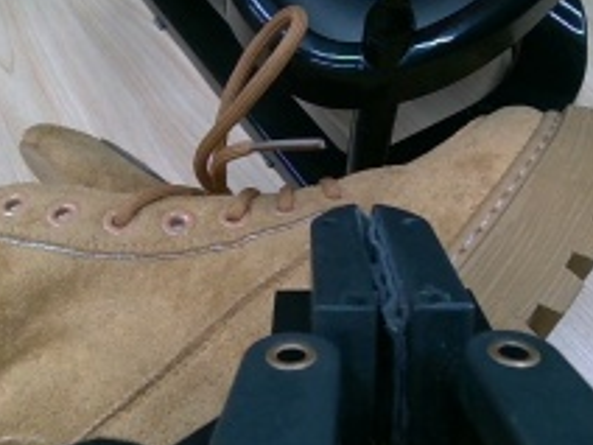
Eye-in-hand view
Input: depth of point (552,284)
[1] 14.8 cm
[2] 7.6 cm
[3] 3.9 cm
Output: 1
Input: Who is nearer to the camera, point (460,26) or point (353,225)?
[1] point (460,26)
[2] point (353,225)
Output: 2
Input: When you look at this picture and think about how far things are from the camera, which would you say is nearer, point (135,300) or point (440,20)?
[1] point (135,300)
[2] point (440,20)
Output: 1
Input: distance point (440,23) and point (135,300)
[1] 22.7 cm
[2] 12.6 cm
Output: 2
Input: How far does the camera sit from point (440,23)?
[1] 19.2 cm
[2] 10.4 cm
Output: 1
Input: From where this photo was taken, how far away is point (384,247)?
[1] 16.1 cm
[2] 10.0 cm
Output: 2
